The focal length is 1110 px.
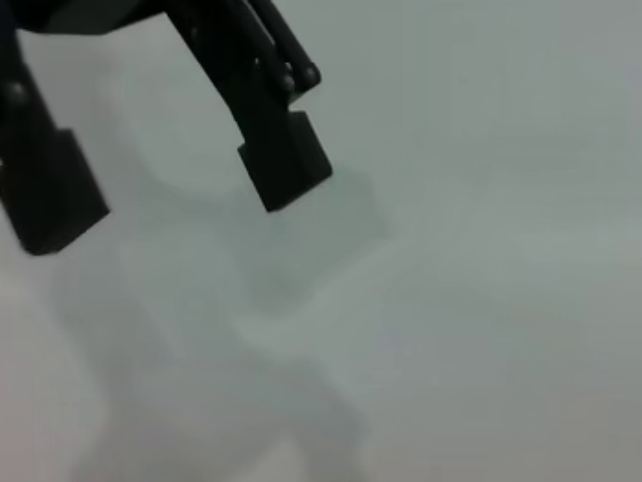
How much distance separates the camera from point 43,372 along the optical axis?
0.377 metres

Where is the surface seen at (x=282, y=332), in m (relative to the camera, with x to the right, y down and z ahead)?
(-0.014, 0.033, 0.409)

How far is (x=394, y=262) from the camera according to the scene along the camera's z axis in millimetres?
450

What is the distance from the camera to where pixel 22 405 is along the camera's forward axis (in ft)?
1.199

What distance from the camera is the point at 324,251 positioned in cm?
44.8

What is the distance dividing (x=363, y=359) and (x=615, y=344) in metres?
0.105

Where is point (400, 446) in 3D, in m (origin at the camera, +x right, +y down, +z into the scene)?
(0.027, 0.070, 0.379)

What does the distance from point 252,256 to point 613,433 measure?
15.1 cm

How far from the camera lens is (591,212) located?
1.640 ft

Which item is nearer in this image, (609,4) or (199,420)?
(199,420)

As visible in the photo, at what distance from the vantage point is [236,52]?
0.869 ft

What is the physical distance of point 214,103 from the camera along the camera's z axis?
0.511 m

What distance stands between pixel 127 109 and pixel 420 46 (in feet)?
0.555

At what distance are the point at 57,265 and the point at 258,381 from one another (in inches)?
3.48

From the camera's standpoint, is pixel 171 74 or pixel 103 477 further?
pixel 171 74

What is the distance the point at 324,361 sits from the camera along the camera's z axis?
0.402 m

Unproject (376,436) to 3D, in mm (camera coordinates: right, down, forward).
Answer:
(19, 67, 380)

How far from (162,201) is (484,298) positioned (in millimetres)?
135

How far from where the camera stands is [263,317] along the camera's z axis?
41.3 centimetres

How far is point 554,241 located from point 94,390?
0.688 feet

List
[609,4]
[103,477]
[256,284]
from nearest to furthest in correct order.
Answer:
1. [103,477]
2. [256,284]
3. [609,4]

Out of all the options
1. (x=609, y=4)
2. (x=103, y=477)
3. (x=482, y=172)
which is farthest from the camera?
(x=609, y=4)
